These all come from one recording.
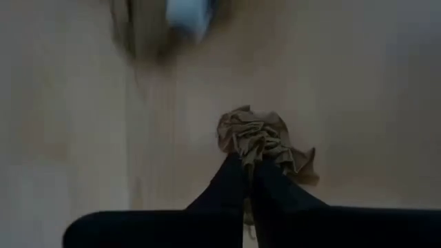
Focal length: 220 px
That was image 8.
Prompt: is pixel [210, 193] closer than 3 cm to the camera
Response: no

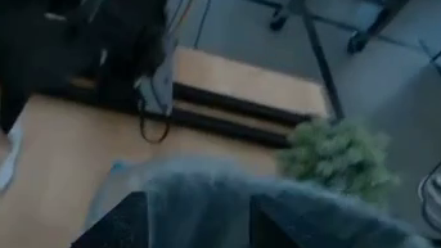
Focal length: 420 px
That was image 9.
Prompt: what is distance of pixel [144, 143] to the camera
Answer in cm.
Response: 58.2 cm

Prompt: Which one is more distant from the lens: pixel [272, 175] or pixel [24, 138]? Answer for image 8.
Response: pixel [24, 138]

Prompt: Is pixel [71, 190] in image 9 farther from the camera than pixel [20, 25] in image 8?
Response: yes

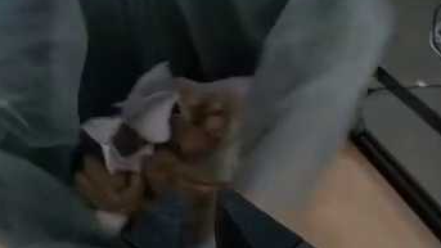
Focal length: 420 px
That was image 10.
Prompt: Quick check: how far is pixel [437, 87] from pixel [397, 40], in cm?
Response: 32.3 cm

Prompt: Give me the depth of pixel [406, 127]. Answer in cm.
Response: 178.5 cm

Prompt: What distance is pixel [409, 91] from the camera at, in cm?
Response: 192.6 cm

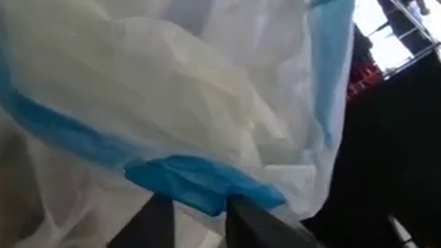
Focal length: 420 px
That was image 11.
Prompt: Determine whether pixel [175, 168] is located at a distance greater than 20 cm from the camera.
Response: no

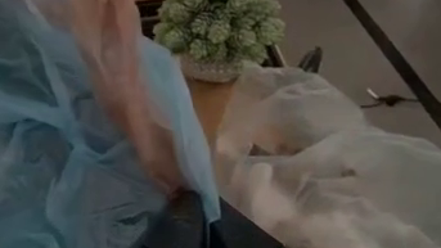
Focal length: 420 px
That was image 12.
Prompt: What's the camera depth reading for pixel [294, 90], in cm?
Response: 44.1 cm

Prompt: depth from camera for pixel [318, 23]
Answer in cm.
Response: 218.1 cm

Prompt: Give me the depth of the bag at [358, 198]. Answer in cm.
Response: 34.1 cm

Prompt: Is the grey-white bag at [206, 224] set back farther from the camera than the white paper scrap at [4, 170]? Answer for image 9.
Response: no

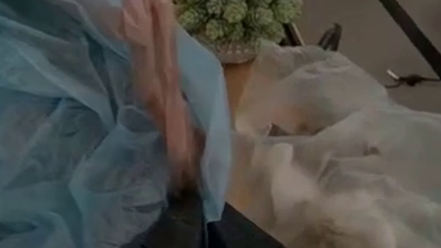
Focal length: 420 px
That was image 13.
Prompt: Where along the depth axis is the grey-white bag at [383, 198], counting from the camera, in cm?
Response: 32.7 cm

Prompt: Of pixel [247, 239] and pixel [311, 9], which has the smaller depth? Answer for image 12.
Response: pixel [247, 239]

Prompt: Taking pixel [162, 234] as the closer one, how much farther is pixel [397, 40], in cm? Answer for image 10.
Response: 205.3 cm

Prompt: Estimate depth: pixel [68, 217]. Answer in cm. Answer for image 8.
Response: 20.0 cm

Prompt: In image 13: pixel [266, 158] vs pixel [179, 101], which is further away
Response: pixel [266, 158]

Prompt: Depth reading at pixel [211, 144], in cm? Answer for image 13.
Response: 10.0 cm

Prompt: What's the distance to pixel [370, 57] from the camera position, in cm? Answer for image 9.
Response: 253.6 cm

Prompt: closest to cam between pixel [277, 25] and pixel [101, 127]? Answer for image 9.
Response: pixel [101, 127]

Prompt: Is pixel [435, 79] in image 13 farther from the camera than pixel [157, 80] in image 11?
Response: yes

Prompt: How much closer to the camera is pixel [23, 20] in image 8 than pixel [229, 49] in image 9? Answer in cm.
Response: 185.3 cm

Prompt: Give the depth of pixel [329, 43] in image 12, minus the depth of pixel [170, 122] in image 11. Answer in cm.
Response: 198.1 cm

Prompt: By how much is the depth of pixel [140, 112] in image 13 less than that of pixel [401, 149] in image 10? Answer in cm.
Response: 159.7 cm

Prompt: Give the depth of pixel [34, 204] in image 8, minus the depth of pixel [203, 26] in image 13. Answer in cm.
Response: -24.2 cm

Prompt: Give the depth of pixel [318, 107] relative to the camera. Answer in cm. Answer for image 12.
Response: 42.4 cm

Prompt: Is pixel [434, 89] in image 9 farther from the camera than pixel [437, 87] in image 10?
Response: yes

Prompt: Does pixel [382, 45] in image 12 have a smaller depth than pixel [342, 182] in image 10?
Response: no

